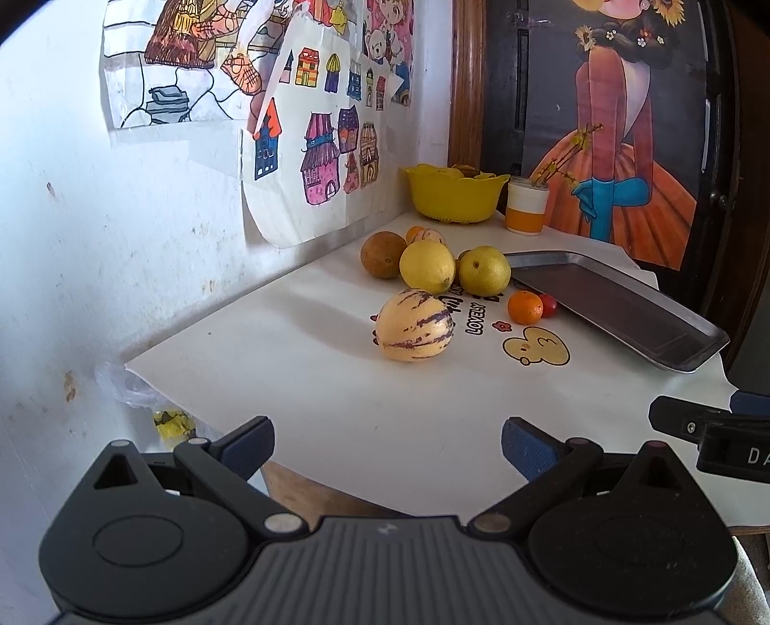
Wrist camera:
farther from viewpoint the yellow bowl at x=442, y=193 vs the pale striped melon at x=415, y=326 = yellow bowl
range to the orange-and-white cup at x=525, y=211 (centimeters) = 60.9
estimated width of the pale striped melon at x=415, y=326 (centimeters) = 5.2
